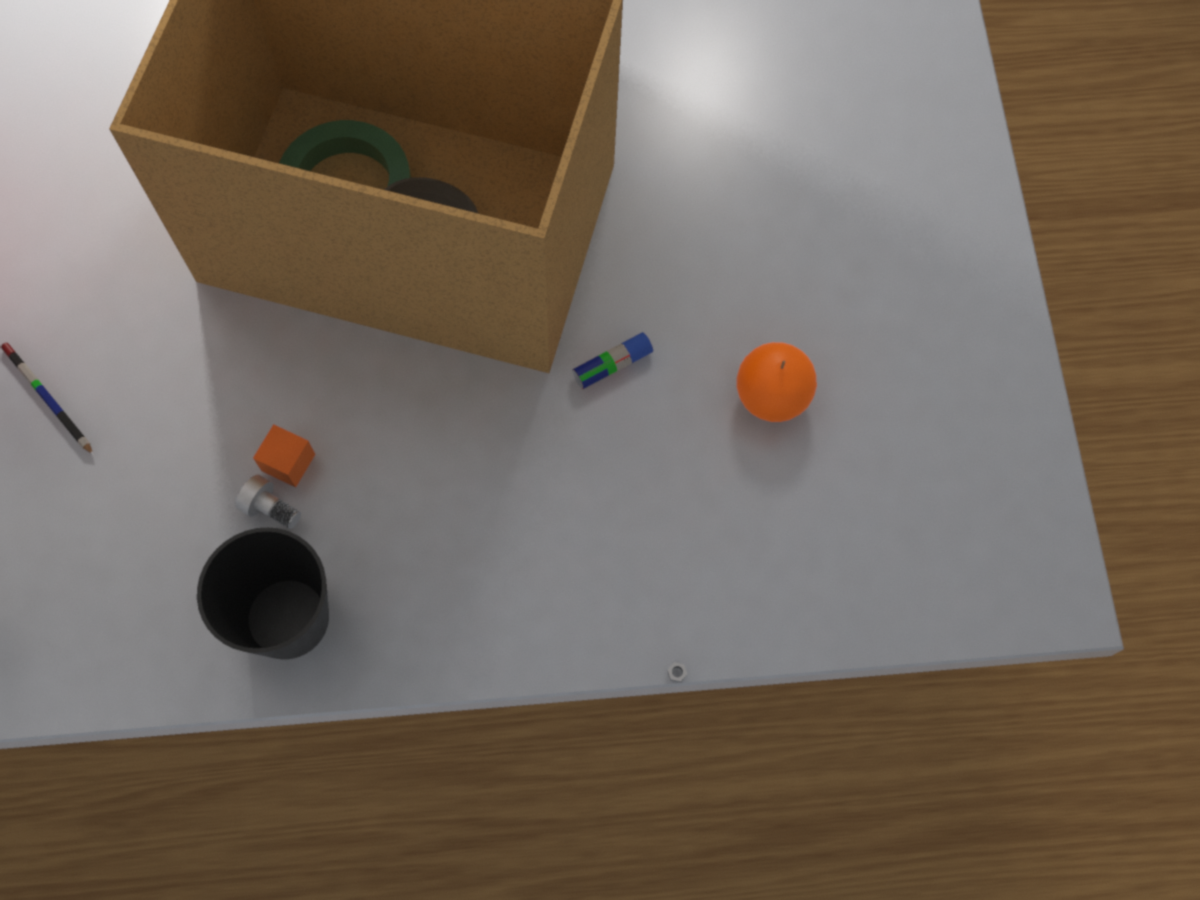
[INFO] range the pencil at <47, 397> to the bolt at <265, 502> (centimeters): 20.3
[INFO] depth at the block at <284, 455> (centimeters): 101.3
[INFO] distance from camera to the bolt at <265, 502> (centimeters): 100.8
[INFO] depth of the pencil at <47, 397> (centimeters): 105.1
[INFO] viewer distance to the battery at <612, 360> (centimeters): 105.9
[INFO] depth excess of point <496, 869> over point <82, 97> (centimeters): 38.5
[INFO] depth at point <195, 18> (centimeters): 95.9
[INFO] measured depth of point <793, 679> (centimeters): 100.7
